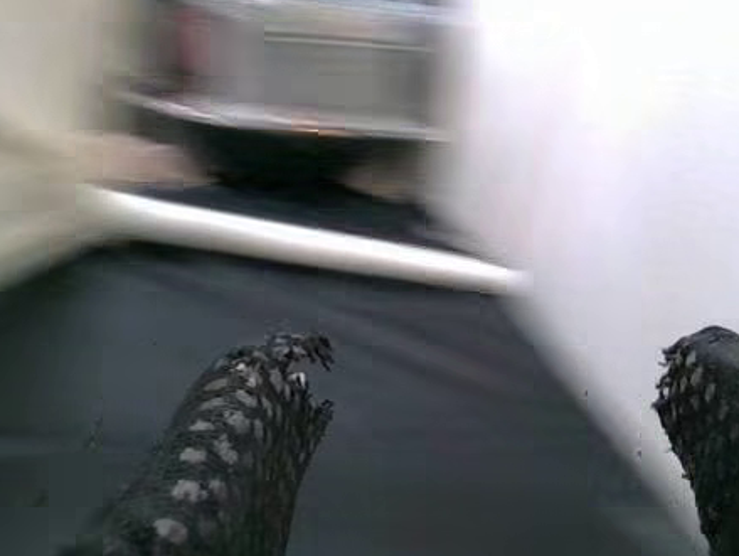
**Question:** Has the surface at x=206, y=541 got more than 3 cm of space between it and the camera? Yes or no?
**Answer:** yes

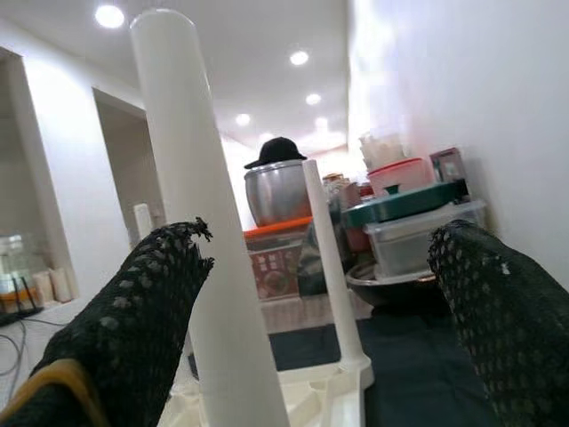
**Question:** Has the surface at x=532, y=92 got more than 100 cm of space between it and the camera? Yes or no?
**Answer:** no

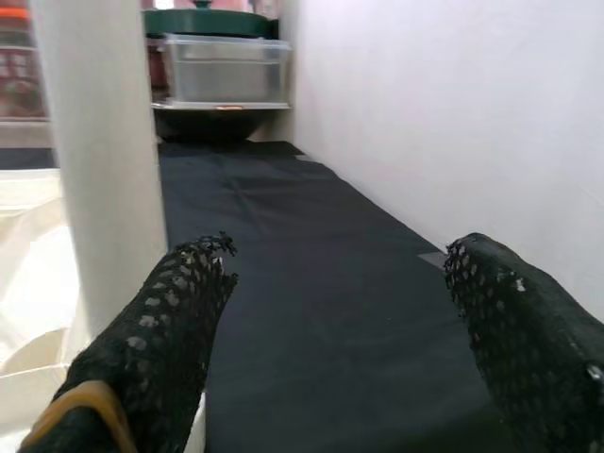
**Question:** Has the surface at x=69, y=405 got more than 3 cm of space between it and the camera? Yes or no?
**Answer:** yes

